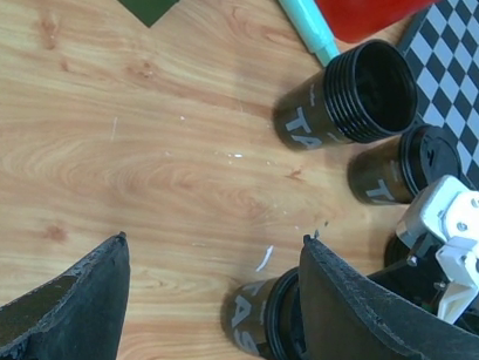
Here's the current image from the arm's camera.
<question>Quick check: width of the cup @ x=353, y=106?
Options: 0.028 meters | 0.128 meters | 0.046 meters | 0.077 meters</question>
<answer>0.077 meters</answer>
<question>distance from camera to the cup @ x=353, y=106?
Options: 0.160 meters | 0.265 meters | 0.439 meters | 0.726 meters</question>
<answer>0.439 meters</answer>
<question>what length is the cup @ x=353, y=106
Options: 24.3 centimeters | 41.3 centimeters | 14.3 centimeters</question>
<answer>14.3 centimeters</answer>
